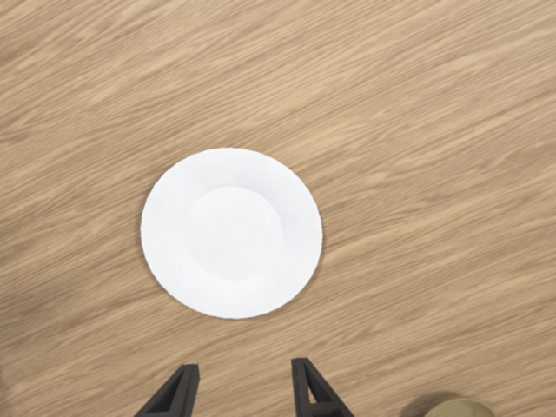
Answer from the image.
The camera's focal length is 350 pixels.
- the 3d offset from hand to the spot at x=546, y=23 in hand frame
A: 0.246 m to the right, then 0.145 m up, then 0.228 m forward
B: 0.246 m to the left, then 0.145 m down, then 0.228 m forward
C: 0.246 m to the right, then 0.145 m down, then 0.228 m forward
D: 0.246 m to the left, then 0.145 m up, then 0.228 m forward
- A
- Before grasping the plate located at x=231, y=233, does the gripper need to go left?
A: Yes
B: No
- A
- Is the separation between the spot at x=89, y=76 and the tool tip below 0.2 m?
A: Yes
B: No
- B
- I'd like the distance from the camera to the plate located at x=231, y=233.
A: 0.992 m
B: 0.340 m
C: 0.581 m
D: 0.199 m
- B
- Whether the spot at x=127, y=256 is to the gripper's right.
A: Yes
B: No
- B
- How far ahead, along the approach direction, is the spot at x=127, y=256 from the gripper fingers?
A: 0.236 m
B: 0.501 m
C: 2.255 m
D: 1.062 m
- A
